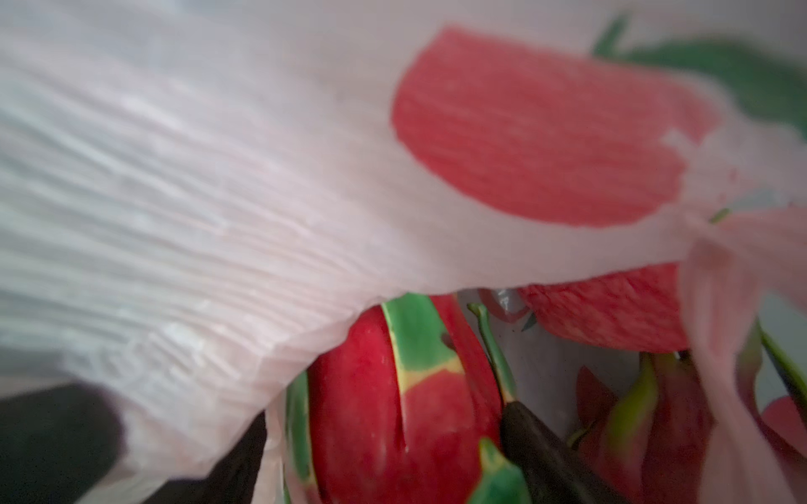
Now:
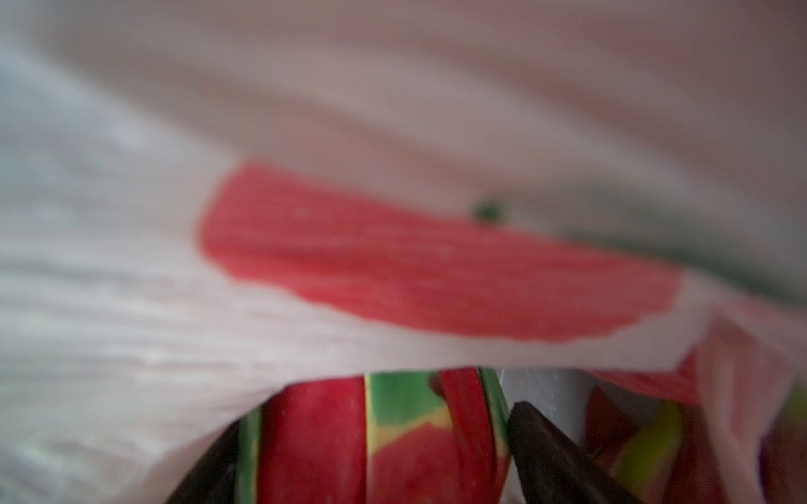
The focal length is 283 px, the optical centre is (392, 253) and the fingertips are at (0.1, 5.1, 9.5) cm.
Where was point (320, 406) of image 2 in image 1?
[356, 366]
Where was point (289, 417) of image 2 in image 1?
[331, 378]
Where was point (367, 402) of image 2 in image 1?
[395, 354]
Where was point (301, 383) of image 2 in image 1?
[338, 351]
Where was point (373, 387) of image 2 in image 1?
[398, 342]
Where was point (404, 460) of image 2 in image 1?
[429, 398]
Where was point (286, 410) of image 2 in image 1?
[328, 374]
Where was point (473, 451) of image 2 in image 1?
[483, 394]
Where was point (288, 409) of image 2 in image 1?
[329, 373]
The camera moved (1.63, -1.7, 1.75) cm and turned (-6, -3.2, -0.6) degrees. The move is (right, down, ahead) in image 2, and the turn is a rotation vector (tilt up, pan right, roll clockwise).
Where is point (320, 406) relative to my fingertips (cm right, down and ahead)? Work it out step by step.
Same point in image 1: (356, 366)
Lens distortion: small
Corrected for the turn = (356, 366) rotated by (6, 3.2, 0.6) degrees = (372, 332)
Shift in y = 332 - 406 = -74 px
Pixels from centre = 332 - 253 = 79 px
Depth = (focal length * move down - pixels from centre * move ahead) / shift = (283 * (-1.7) - 79 * 1.75) / (-74) = (-481.1 - 138.25) / (-74) = -619.35 / (-74) = 8.4 cm
Right of the camera ≈ -2.1 cm
Down from the camera ≈ 4.2 cm
From the fingertips = (right, down, depth) - fingertips = (-2.1, 4.2, 8.4) - (0.1, 5.1, 9.5) = (-2.2, -0.9, -1.1) cm
Is that point where the fingertips would close? maybe
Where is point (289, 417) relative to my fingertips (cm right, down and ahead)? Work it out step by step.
Same point in image 1: (331, 378)
Lens distortion: small
Corrected for the turn = (331, 378) rotated by (6, 3.2, 0.6) degrees = (348, 342)
Shift in y = 342 - 417 = -75 px
Pixels from centre = 342 - 253 = 89 px
Depth = (focal length * move down - pixels from centre * move ahead) / shift = (283 * (-1.7) - 89 * 1.75) / (-75) = (-481.1 - 155.75) / (-75) = -636.85 / (-75) = 8.5 cm
Right of the camera ≈ -3.1 cm
Down from the camera ≈ 4.6 cm
From the fingertips = (right, down, depth) - fingertips = (-3.1, 4.6, 8.5) - (0.1, 5.1, 9.5) = (-3.2, -0.5, -1.0) cm
Is that point where the fingertips would close? maybe
